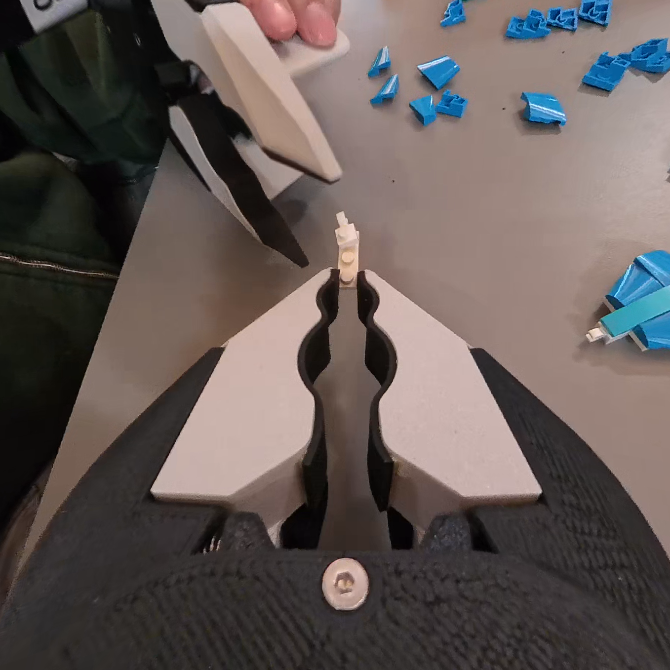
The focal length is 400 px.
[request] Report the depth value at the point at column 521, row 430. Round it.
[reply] About 7 centimetres
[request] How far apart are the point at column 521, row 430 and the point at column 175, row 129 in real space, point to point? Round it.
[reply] About 21 centimetres
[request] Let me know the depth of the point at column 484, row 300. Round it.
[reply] About 17 centimetres
